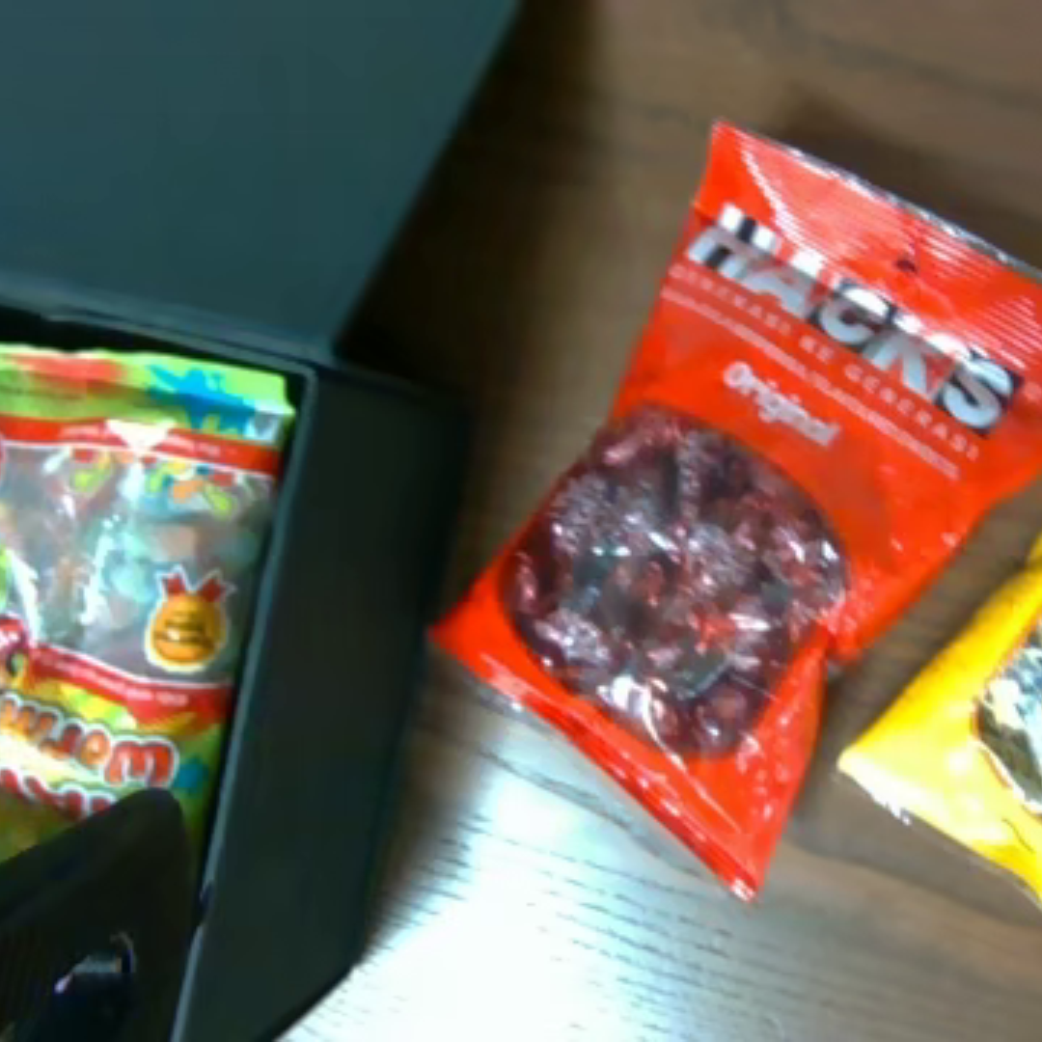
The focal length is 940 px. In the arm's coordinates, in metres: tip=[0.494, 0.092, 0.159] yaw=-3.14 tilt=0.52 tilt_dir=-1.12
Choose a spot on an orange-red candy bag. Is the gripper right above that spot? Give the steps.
Orange-red candy bag: at (869, 371)
Where the gripper would land: (771, 680)
Error right in the image ≈ 0.023 m
Error up in the image ≈ 0.075 m
Image right, in the arm's axes = (cos(yaw), sin(yaw)) = (cos(-3.14), sin(-3.14)) = (-1.000, -0.002)
Image up, in the arm's axes = (-sin(yaw), cos(yaw)) = (0.002, -1.000)
Move = error right × image right + error up × image up = 0.023 × (-1.000, -0.002) + 0.075 × (0.002, -1.000) = (-0.023, -0.075) m
New position = tip + move = (0.494, 0.092) + (-0.023, -0.075) = (0.471, 0.017) m
Length of the move = √((-0.023)² + (-0.075)²) = 0.078 m
Lined up (within 0.02 m)? 0.078 ≥ 0.02, so no
